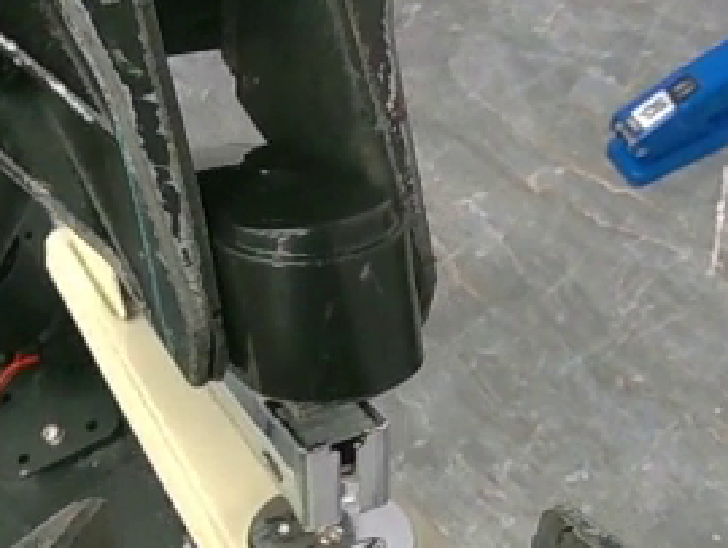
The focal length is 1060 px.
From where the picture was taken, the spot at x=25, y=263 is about 0.549m away.
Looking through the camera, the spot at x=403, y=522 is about 0.176m away.
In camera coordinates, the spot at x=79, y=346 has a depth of 0.571m.
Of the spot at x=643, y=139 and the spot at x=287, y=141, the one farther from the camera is the spot at x=643, y=139.
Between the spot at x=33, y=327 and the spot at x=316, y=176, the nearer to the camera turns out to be the spot at x=316, y=176.
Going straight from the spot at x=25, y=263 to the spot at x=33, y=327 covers 0.038m.
